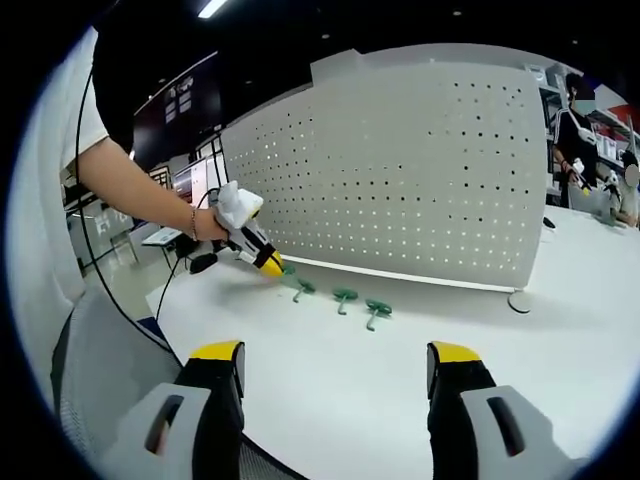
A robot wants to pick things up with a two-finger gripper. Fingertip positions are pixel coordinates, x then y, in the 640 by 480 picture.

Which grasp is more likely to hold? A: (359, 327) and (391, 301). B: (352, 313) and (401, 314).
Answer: A

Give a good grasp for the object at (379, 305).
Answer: [[361, 305], [397, 313]]

